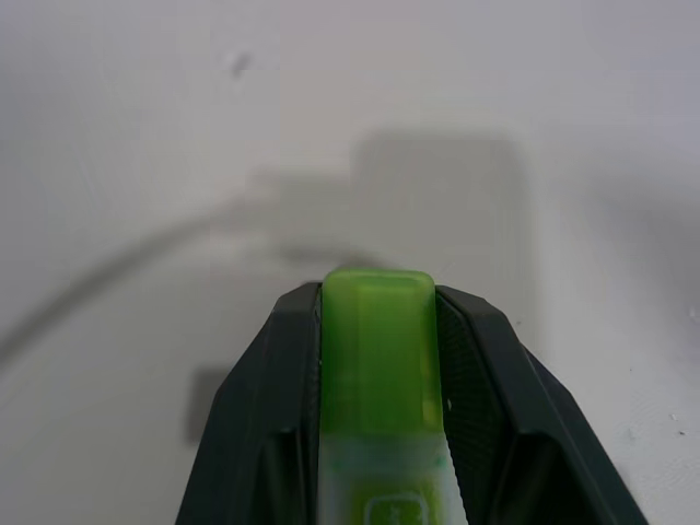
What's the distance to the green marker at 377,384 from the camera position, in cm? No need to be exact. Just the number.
9
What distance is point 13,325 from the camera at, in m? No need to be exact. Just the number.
0.10
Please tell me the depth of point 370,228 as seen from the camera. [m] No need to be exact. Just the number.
0.11
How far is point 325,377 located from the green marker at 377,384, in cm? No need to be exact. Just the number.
1
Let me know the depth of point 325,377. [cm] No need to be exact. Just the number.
9
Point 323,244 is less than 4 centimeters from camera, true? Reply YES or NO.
NO.
